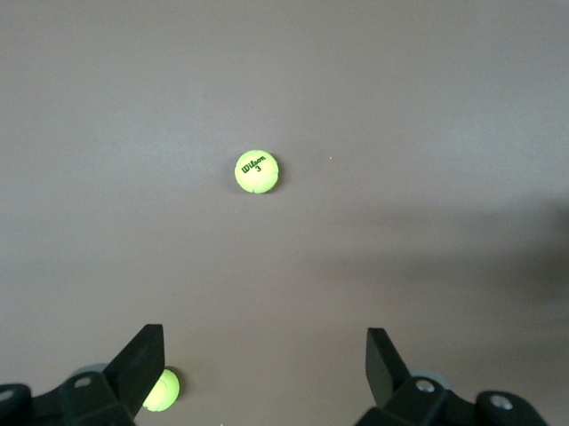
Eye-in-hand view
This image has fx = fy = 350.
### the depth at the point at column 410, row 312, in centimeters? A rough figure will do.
~60 cm.

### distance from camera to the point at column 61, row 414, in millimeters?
~96 mm.

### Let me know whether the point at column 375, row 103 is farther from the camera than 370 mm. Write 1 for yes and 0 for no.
1

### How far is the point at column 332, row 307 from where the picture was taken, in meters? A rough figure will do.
~0.61 m.

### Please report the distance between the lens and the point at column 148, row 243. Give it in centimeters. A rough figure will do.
~61 cm.

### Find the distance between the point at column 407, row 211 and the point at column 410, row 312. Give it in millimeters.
~180 mm.

